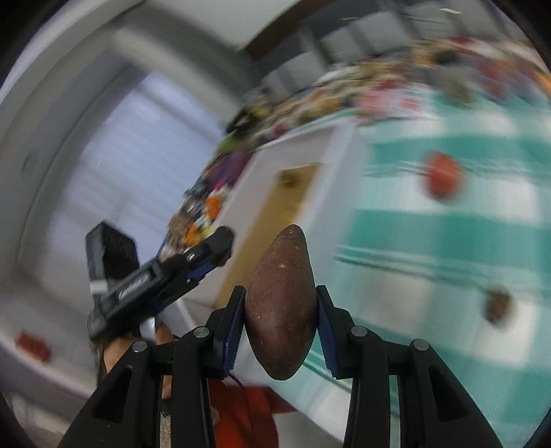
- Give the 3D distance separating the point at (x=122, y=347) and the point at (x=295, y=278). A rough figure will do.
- 0.16 m
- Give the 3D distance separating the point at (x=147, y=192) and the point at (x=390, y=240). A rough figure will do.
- 3.00 m
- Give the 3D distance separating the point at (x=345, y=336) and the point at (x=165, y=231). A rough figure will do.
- 3.09 m
